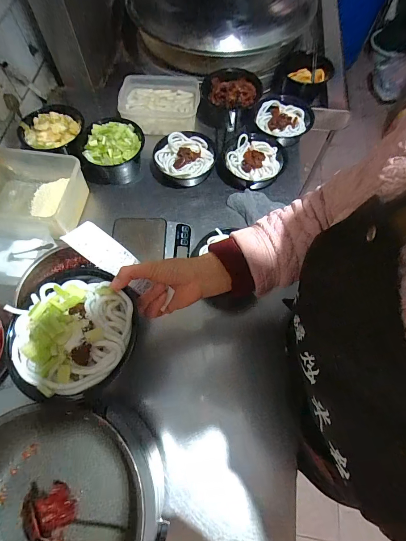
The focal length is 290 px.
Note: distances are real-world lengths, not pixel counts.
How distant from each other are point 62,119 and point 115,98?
370 mm

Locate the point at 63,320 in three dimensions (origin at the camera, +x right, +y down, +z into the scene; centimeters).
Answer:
(-16.9, 6.1, 34.1)

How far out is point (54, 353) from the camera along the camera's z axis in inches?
13.07

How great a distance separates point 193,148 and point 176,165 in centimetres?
8.2

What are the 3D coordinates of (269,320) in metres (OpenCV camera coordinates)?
(0.145, 0.110, 0.641)

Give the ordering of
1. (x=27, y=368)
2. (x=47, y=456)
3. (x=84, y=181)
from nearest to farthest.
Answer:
(x=27, y=368) < (x=47, y=456) < (x=84, y=181)

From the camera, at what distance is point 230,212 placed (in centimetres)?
77.0

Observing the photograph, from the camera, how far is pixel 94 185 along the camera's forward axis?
2.579ft

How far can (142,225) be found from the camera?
709 mm

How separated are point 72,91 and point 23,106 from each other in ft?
0.937

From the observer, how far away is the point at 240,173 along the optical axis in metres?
0.779

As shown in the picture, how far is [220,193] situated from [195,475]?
658 millimetres

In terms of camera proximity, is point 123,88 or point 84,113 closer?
point 123,88

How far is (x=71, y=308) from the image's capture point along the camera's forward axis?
355 mm

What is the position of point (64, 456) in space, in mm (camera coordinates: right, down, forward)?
(-227, 304, 453)

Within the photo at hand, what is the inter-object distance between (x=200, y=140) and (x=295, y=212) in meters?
0.513

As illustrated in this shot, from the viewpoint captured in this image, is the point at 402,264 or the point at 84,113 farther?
the point at 84,113

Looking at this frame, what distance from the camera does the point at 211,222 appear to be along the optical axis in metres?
0.753

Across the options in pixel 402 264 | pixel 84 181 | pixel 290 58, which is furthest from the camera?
pixel 290 58

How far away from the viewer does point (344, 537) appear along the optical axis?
45.29 inches

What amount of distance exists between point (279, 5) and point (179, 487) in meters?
1.638

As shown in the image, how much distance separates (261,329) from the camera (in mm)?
645

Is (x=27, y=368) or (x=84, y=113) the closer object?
(x=27, y=368)
